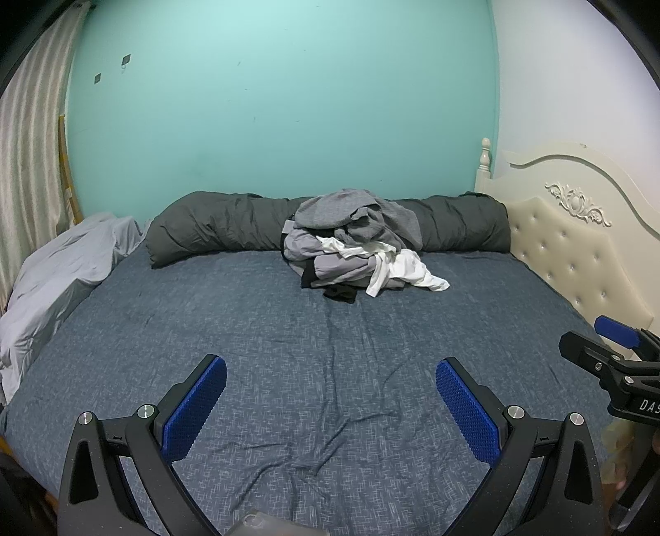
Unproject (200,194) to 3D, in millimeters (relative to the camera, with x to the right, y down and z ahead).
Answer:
(-621, -408, 1059)

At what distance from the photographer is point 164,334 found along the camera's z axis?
0.611m

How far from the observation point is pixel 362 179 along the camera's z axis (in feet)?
4.022

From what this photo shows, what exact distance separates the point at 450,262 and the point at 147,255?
1.425 metres

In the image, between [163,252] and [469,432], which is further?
[163,252]

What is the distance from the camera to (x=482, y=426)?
6.3cm

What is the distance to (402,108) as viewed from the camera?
1036 mm

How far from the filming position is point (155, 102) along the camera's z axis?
2.528 feet

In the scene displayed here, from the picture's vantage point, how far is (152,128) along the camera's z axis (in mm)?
836

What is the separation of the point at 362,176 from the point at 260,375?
1.060 meters

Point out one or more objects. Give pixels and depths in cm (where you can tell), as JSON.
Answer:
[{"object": "blue-sheeted bed", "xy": [289, 355], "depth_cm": 60.1}, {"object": "grey quilt", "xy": [62, 268]}, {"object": "dark rolled duvet", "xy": [215, 225], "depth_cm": 96.0}]

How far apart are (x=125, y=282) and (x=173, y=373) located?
620mm

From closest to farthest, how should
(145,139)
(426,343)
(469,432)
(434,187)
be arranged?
1. (469,432)
2. (426,343)
3. (145,139)
4. (434,187)

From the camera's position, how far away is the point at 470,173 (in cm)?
125.4

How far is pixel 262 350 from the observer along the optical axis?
60.8 centimetres

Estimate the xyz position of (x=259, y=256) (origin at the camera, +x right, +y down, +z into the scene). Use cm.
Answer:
(-29.2, -9.8, 102.3)

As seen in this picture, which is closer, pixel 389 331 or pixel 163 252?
pixel 389 331

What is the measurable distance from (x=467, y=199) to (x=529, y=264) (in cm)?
45.2
